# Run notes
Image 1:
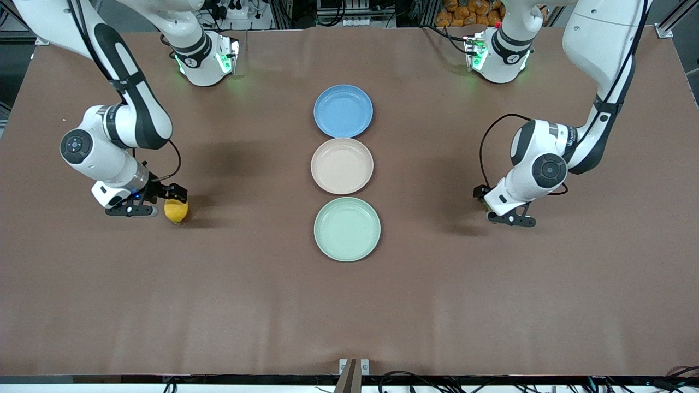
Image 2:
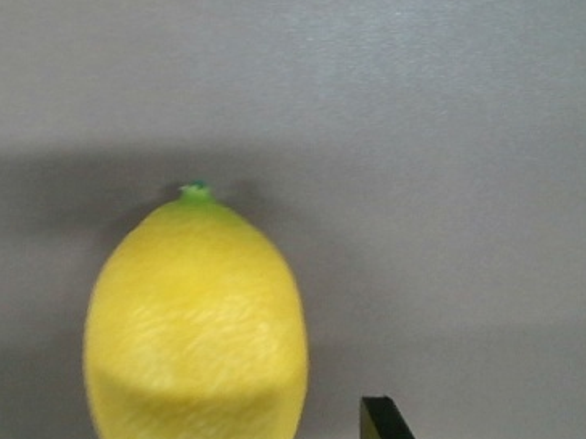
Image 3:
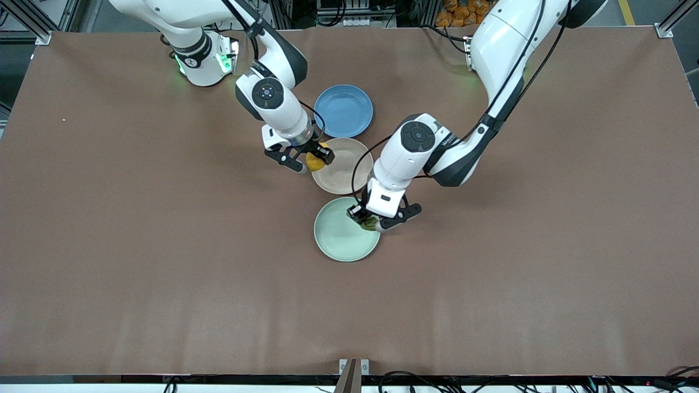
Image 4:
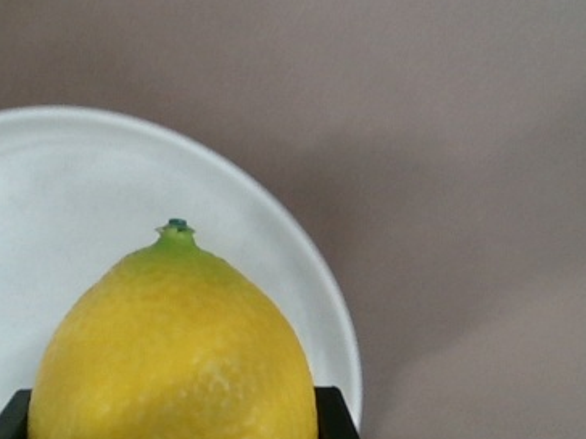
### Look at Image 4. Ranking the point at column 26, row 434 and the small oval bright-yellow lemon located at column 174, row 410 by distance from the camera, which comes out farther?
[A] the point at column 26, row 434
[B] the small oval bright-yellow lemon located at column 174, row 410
A

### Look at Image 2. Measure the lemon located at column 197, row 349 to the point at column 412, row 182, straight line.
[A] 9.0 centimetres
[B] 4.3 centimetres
A

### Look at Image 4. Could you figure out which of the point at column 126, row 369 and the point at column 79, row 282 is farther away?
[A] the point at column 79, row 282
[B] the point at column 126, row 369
A

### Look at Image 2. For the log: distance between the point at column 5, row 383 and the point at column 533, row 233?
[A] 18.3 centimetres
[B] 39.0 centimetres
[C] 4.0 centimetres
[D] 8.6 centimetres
A

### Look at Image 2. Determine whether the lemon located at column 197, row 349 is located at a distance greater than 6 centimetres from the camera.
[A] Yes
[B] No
A

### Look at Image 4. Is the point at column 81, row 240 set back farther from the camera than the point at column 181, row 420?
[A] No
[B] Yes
B

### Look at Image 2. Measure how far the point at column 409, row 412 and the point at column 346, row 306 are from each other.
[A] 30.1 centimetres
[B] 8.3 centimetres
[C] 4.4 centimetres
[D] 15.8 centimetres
C

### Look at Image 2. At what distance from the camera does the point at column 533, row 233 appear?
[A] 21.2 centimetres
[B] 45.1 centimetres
A

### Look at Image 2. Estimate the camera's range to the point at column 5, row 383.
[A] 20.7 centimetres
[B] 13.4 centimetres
A

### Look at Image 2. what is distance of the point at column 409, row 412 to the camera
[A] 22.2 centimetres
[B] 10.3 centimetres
A

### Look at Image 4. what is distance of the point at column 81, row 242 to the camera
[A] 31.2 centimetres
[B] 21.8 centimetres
B

